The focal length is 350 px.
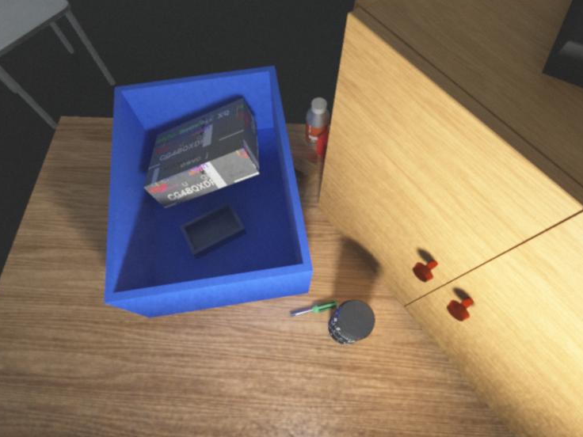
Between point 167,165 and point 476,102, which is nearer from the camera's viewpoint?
point 476,102

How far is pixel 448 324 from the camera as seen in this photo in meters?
0.532

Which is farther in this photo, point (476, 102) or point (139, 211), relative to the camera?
point (139, 211)

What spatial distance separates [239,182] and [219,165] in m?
0.147

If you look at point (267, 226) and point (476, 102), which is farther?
point (267, 226)

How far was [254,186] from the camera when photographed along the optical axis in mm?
748

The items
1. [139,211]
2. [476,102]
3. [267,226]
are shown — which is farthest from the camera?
[267,226]

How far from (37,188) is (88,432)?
0.507 metres

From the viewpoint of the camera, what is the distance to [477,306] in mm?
437

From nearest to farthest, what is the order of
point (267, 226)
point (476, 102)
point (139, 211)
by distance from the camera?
1. point (476, 102)
2. point (139, 211)
3. point (267, 226)

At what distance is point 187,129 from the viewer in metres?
0.697

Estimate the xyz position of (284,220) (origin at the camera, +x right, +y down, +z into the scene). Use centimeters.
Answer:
(-1.5, 0.4, 71.7)

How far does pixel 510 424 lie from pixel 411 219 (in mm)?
389

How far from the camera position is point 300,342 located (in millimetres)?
628

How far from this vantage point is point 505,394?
510mm

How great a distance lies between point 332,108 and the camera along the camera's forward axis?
72.12 inches

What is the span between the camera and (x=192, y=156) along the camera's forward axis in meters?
0.629

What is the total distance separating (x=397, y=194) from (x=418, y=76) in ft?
0.549

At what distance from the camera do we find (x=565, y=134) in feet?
0.894

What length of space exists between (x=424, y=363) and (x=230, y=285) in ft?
1.213

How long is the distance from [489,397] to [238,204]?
0.554 m

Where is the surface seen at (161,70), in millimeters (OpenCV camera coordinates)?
(-734, -835, 1945)

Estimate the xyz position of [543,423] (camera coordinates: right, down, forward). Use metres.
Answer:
(0.330, 0.268, 0.467)
